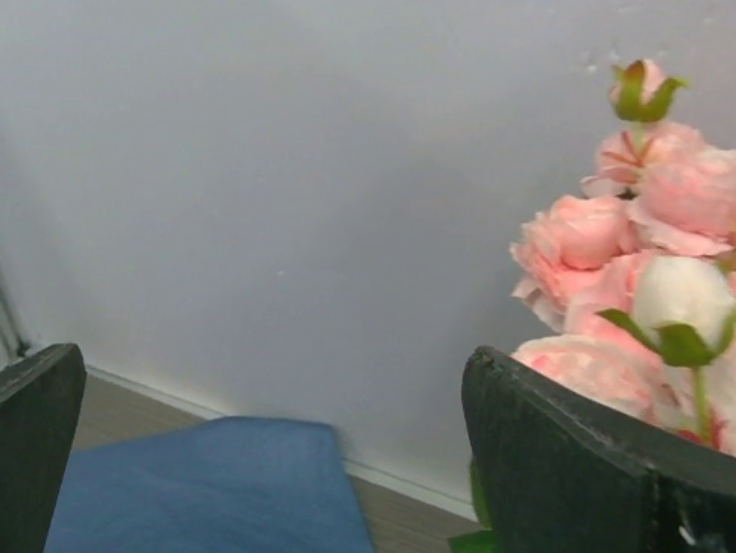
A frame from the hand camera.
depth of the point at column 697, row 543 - 2.8 inches
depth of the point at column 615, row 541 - 3.4 inches
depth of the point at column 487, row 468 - 5.3 inches
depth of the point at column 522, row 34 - 17.5 inches
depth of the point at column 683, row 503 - 2.9 inches
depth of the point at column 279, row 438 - 29.4 inches
